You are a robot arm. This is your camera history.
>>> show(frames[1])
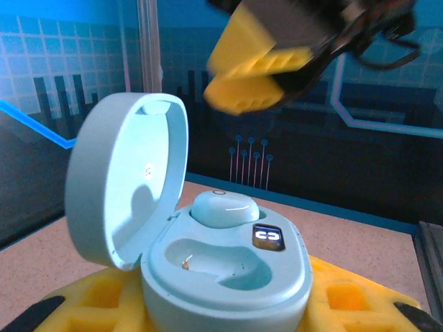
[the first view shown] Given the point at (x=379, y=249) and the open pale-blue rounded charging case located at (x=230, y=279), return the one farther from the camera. The point at (x=379, y=249).
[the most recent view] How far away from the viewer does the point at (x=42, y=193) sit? About 60.0 centimetres.
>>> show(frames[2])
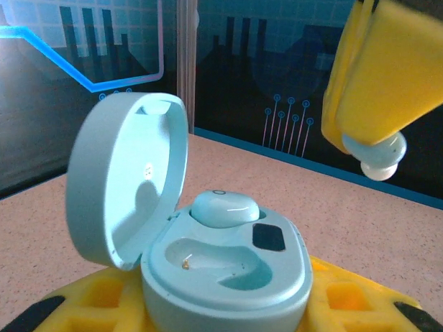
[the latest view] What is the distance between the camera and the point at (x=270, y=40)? About 64.7 centimetres.
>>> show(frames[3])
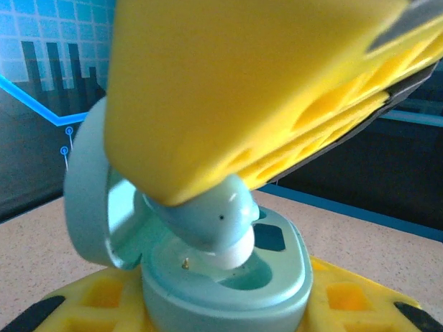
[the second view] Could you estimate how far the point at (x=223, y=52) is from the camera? About 72.1 centimetres.
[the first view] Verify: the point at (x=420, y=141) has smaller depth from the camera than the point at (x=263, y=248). No.
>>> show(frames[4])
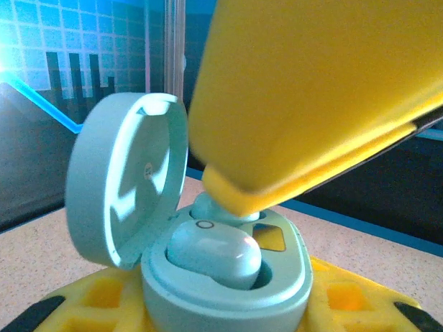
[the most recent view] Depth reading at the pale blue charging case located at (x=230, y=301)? About 4.8 centimetres.
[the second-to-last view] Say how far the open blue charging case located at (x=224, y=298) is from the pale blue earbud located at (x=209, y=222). About 1.7 centimetres.
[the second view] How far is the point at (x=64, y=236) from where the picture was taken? About 40.2 centimetres.
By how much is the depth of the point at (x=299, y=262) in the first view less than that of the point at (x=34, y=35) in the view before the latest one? 42.6 centimetres.
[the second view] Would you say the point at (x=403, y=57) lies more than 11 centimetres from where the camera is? No.
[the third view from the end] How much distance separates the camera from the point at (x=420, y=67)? About 7.4 centimetres.
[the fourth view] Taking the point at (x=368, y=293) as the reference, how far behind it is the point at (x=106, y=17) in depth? About 51.5 centimetres.
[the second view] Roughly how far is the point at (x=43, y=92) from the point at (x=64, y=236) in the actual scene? About 27.5 centimetres.
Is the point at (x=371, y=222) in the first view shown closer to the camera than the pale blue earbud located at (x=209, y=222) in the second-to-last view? No.
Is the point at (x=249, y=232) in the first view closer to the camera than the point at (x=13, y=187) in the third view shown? Yes.
